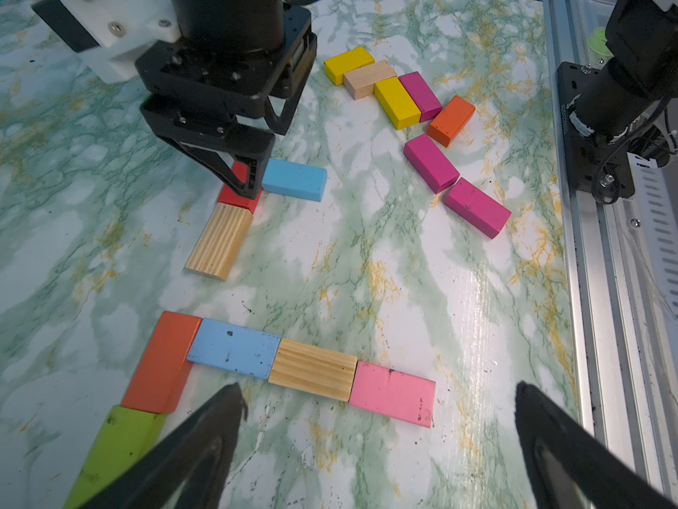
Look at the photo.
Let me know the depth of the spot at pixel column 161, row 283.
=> 25.7cm
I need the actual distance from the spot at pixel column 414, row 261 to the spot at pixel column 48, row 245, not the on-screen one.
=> 31.2cm
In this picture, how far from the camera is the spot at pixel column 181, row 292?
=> 25.4cm
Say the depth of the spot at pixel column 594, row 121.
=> 28.6cm
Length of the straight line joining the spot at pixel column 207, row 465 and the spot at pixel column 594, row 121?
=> 43.2cm
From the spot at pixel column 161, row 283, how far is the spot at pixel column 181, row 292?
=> 1.9cm
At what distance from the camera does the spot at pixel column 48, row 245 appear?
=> 27.1cm
